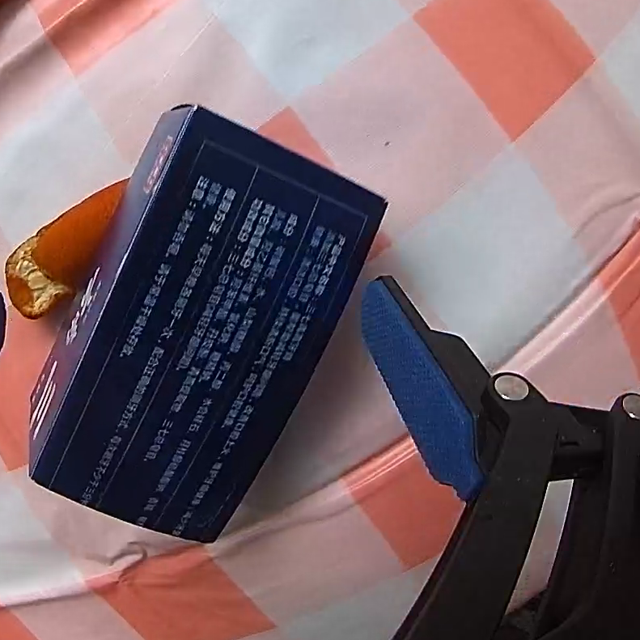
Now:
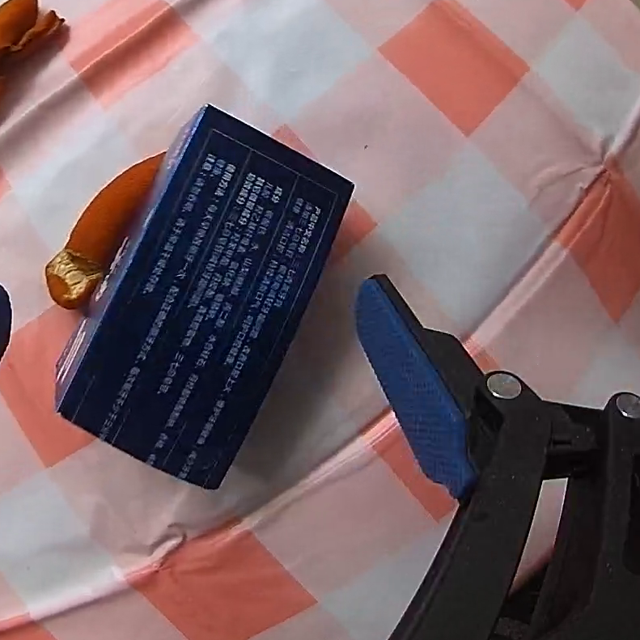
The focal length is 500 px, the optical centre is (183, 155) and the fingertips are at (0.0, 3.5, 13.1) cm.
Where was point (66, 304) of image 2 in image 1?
[29, 315]
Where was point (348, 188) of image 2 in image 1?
[379, 207]
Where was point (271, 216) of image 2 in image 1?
[282, 254]
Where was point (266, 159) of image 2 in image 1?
[277, 178]
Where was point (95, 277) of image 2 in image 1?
[63, 291]
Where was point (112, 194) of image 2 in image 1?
[82, 214]
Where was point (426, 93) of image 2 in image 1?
[469, 80]
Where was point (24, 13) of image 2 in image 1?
out of view
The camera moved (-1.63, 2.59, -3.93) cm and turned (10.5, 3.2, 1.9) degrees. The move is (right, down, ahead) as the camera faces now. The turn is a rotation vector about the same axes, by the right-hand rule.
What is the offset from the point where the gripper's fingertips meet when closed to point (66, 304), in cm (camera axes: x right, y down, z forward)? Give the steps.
Match in image 1: (29, 315)
Lens distortion: significant, but it mostly cancels in the depth
Without the rotation = (29, 315) rotated by (-10.5, -3.2, -1.9) degrees = (-9, 434)
Parallax in y = 434 - 304 = 130 px
Pixels from centre = 434 - 155 = 279 px
Depth = (focal length * move down - pixels from centre * move ahead) / parallax = (500 * 2.59 - 279 * (-3.93)) / 130 = (1295 - (-1096.47)) / 130 = 2391.47 / 130 = 18.4 cm
Right of the camera ~ -4.5 cm
Down from the camera ~ 5.8 cm
Offset = (right, down, depth) - fingertips = (-4.5, 5.8, 18.4) - (0.0, 3.5, 13.1) = (-4.5, 2.3, 5.3) cm
Between the fingers? no
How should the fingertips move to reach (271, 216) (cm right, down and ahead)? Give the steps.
Match in image 1: (282, 254)
Lens distortion: small
Without the rotation = (282, 254) rotated by (-10.5, -3.2, -1.9) degrees = (263, 349)
Parallax in y = 349 - 216 = 133 px
Pixels from centre = 349 - 155 = 194 px
Depth = (focal length * move down - pixels from centre * move ahead) / parallax = (500 * 2.59 - 194 * (-3.93)) / 133 = (1295 - (-762.42)) / 133 = 2057.42 / 133 = 15.5 cm
Right of the camera = (x - centre x) * depth / focal length = (271 - 183) * 15.5 / 500 = 2.7 cm
Down from the camera = (y - centre y) * depth / focal length = (216 - 155) * 15.5 / 500 = 1.9 cm
Offset = (right, down, depth) - fingertips = (2.7, 1.9, 15.5) - (0.0, 3.5, 13.1) = (2.7, -1.6, 2.4) cm
Between the fingers? no
